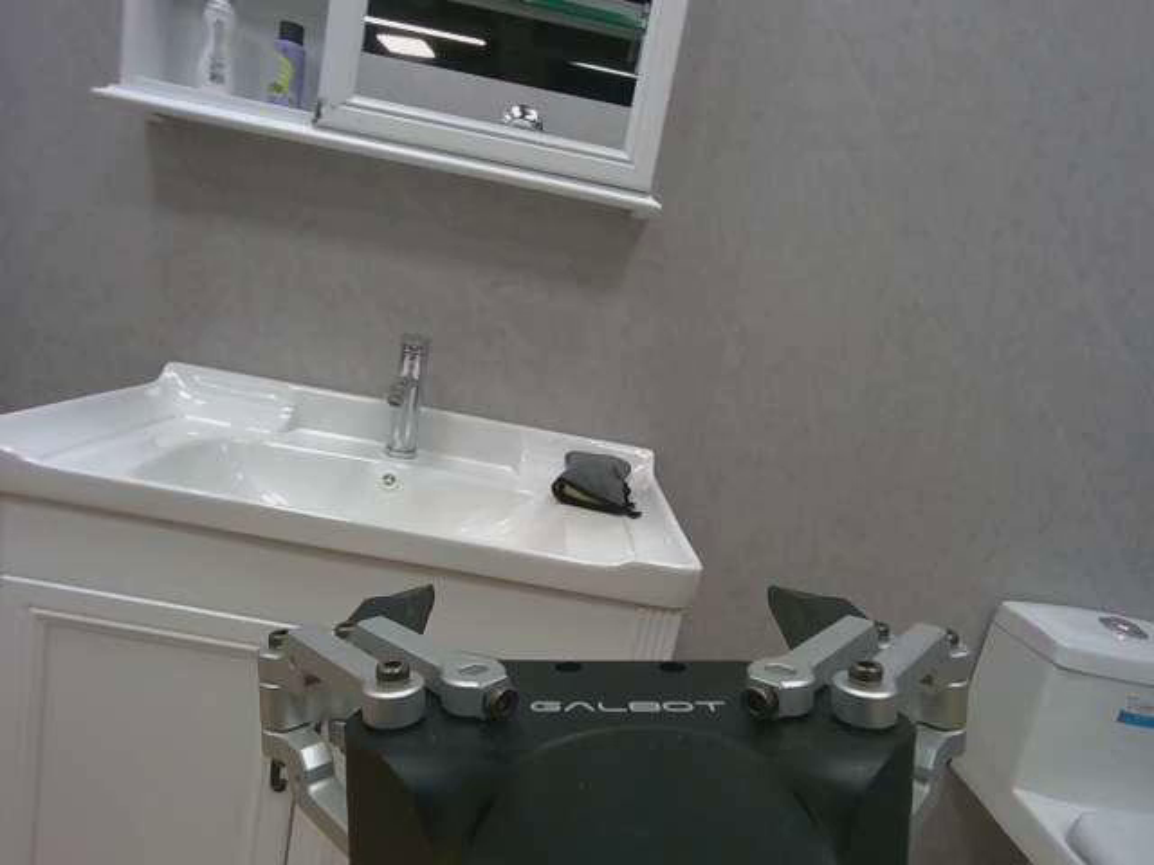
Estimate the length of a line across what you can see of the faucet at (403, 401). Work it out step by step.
Real size ≈ 19.2 cm
Endpoints: (398, 456), (411, 334)
Apparent size = √((411 − 398)² + (456 − 334)²) = 123 px
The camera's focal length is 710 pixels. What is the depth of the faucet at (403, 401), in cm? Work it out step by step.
Distance = focal length × real size ÷ apparent size = 710 × 19.2 ÷ 123 = 110.8 cm
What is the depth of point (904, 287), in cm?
114.3
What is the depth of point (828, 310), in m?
1.15
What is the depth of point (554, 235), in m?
1.11
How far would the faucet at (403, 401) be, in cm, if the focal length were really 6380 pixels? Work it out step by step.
Distance = focal length × real size ÷ apparent size = 6380 × 19.2 ÷ 123 = 995.9 cm
